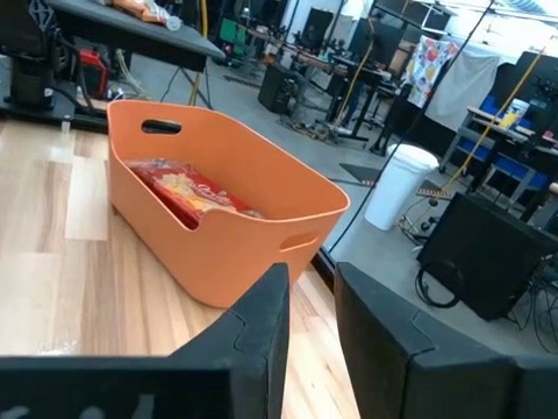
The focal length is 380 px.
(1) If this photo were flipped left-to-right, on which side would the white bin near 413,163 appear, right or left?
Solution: left
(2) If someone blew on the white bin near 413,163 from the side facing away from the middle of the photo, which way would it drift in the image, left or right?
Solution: left
